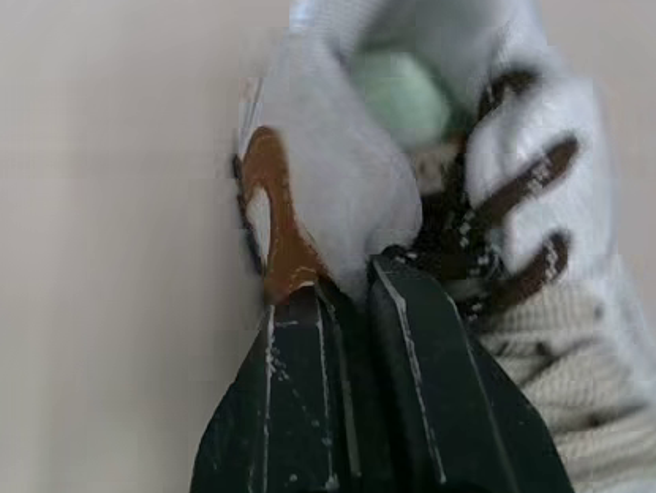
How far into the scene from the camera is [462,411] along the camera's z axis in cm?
6.2

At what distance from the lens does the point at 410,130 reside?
0.417 ft

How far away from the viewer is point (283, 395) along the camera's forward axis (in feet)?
0.206

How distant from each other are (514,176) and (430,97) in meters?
0.032

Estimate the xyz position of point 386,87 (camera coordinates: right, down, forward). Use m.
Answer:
(0.012, -0.032, 0.125)

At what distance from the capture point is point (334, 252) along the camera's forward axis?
89 millimetres

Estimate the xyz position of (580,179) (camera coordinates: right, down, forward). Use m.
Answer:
(0.040, -0.011, 0.100)

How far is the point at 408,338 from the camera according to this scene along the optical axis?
0.229 ft

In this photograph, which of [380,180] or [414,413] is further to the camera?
[380,180]

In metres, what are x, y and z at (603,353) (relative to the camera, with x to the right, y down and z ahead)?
(0.041, 0.016, 0.095)

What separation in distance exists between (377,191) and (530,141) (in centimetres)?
2.9

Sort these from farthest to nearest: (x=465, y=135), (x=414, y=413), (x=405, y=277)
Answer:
(x=465, y=135), (x=405, y=277), (x=414, y=413)

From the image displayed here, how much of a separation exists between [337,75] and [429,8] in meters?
0.026

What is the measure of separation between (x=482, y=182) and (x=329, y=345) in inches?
1.88

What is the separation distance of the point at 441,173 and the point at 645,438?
0.176ft

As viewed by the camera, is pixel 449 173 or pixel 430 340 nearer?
pixel 430 340

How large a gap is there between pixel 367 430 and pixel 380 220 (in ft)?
0.125

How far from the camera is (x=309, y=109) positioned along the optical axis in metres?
0.100

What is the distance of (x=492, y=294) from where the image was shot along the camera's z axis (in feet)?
0.328

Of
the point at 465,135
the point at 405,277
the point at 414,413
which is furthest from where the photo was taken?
the point at 465,135

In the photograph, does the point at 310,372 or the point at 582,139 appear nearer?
the point at 310,372

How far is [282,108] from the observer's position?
105 mm

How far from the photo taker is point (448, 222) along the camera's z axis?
0.353ft
